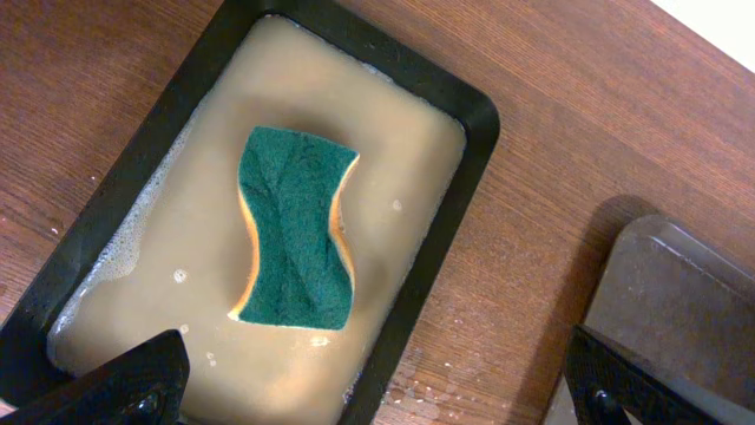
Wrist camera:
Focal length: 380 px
The distance separating the small tray near (30, 377) from the fingertips is 0.216 metres.
The green waisted sponge near (295, 167) is positioned to the gripper's left.
Along where the gripper points, the separation between its tips and the green waisted sponge near (295, 167) is 0.147 metres.
